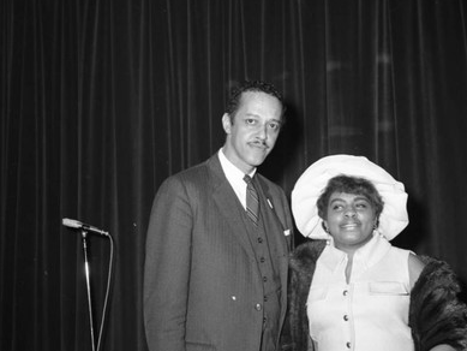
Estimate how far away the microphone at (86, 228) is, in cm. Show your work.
Opposite edges: (61, 221), (109, 233)
True size across the view ≈ 25.6 cm
Size in the image = √((109 - 61)² + (233 - 221)²) = 49 px
Focal length ≈ 560 px
Distance = focal length × true size / size in the image = 560 × 25.6 / 49 = 292.6 cm
